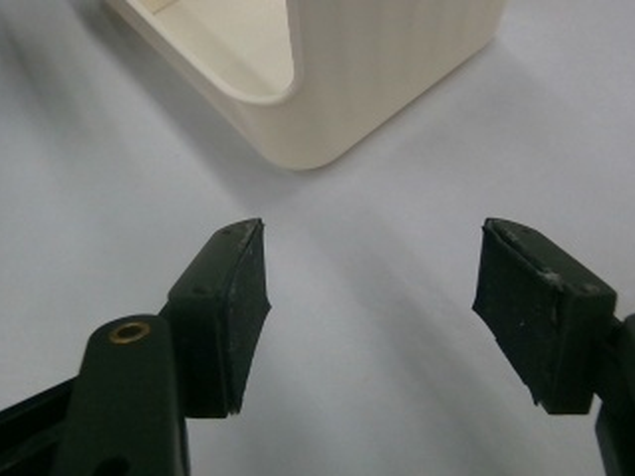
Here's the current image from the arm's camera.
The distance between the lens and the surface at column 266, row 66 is 22.3 centimetres.
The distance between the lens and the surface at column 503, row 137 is 17.4 centimetres.
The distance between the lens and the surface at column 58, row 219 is 20.1 centimetres.
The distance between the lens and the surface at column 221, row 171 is 19.5 centimetres.
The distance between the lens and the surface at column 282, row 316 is 15.5 centimetres.
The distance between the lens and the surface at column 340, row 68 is 13.8 centimetres.
